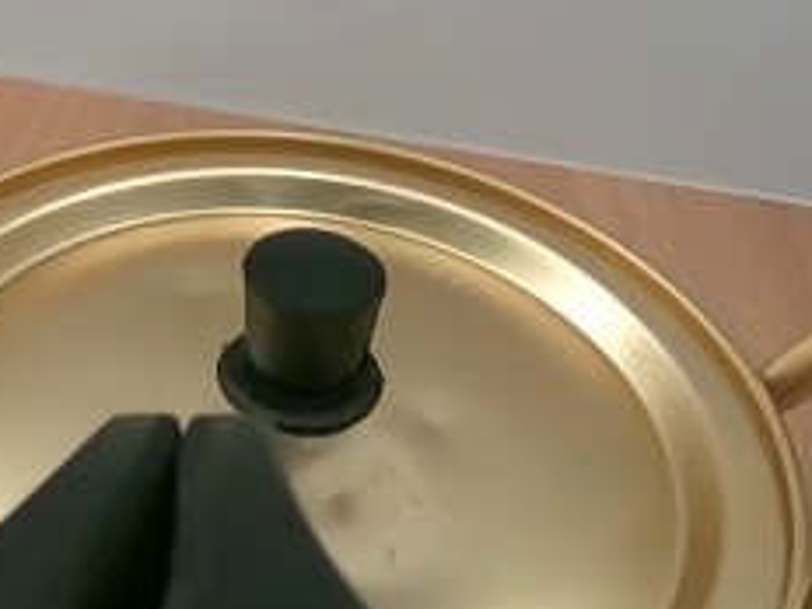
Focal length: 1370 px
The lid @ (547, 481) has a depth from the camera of 0.221 m.
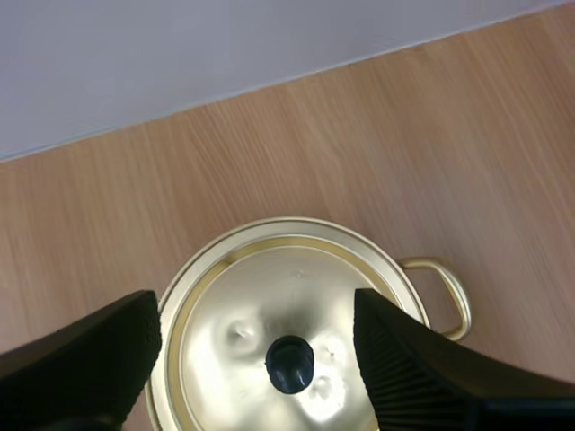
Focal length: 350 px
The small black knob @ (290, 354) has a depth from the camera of 0.170 m.
